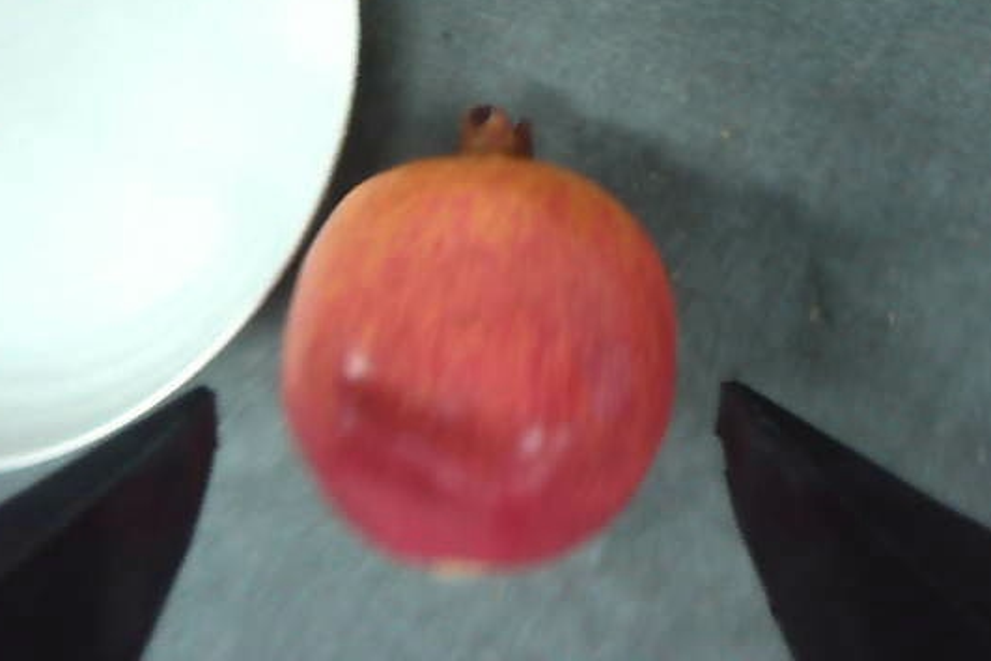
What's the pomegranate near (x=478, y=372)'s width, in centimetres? Probably around 7.2 cm.
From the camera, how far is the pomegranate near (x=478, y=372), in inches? About 5.2 in.
